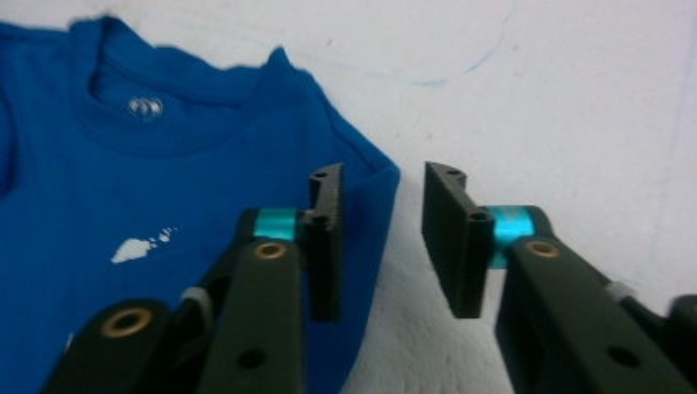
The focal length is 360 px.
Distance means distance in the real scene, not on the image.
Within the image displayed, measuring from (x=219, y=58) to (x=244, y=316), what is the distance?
0.17 m

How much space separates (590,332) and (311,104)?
119 mm

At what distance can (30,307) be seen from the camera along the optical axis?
131 millimetres

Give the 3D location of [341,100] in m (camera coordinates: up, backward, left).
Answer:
(0.042, -0.159, 0.003)

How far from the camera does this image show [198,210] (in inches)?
5.46

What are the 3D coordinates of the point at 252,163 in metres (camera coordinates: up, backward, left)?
(0.013, -0.143, 0.038)

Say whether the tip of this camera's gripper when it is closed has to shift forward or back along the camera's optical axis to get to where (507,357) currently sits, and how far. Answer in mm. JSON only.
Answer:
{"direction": "back", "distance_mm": 42}

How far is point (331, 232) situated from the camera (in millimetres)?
74

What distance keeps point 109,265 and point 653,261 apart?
0.18 metres

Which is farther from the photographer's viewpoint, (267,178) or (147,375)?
(267,178)

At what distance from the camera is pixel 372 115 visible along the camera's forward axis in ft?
0.50

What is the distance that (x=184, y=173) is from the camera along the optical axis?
0.15 meters

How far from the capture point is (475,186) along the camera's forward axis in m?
0.13

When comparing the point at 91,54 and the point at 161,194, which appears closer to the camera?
the point at 161,194

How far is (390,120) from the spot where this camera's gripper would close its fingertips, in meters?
0.05

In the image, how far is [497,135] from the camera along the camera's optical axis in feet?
0.45

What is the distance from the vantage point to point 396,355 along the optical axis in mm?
108

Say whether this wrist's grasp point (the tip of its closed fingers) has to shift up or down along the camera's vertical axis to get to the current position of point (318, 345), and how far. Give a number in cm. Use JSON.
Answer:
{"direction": "down", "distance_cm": 3.4}

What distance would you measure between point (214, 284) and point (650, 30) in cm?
19.5

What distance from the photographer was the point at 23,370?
12.1 centimetres

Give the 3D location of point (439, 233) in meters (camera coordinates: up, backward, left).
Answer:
(-0.010, -0.091, -0.023)

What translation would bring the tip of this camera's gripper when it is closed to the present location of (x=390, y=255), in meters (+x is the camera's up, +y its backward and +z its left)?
(-0.012, 0.000, -0.005)

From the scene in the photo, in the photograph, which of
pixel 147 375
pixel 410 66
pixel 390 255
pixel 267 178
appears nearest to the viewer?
pixel 147 375

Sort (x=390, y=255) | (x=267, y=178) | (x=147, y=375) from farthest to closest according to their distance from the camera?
(x=267, y=178) > (x=390, y=255) > (x=147, y=375)

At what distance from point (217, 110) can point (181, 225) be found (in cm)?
5.7

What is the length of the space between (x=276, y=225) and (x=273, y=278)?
23 millimetres

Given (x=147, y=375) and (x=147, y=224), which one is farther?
(x=147, y=224)
